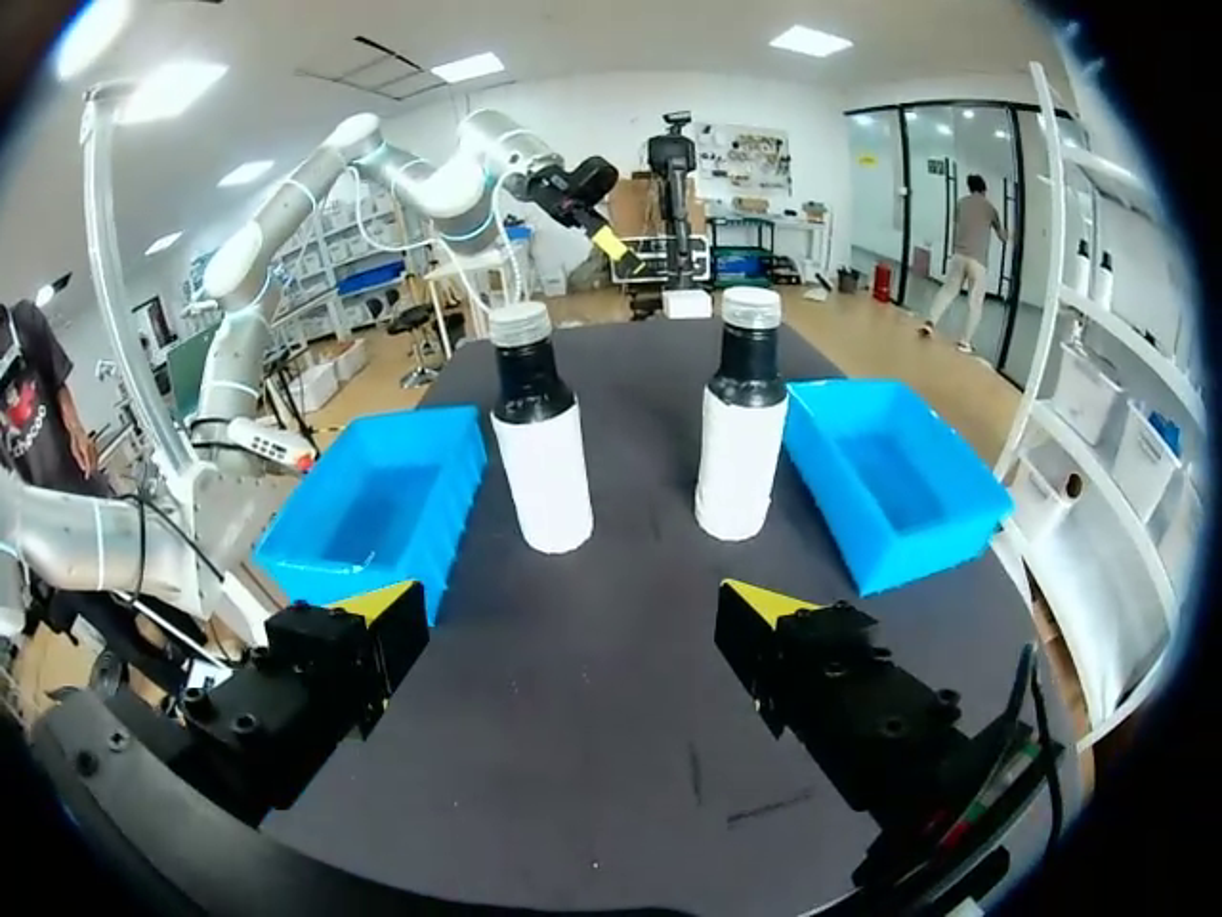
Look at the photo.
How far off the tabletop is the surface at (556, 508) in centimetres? 5.1 cm
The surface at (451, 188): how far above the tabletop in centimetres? 32.0 cm
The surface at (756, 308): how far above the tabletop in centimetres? 19.2 cm
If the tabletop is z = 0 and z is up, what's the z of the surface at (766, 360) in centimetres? 15.6 cm
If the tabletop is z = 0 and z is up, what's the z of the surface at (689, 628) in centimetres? 0.0 cm
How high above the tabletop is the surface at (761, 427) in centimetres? 11.2 cm
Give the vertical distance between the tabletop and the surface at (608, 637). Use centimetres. 0.0 cm
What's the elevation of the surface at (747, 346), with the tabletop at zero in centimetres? 16.5 cm
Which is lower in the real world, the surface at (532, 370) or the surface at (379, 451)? The surface at (379, 451)
